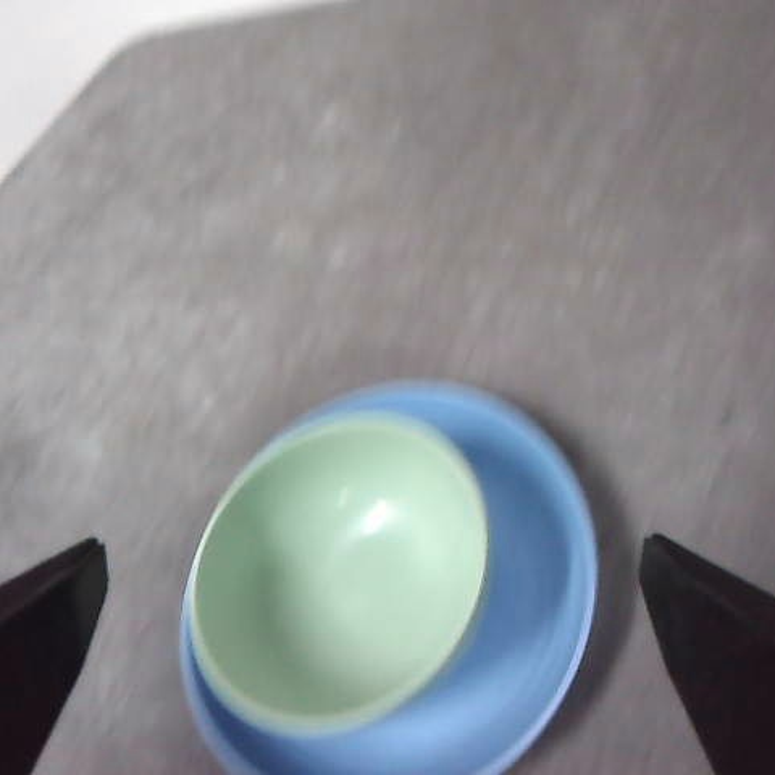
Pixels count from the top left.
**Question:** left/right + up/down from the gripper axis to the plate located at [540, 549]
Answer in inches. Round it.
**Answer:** right 3 in and down 5 in

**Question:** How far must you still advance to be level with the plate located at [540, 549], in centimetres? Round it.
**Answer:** 17 cm

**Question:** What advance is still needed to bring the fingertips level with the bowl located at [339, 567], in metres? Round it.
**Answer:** 0.20 m

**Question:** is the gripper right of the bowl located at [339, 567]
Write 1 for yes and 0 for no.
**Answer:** 1

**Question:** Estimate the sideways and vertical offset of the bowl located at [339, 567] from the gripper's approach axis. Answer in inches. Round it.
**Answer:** left 1 in and down 6 in

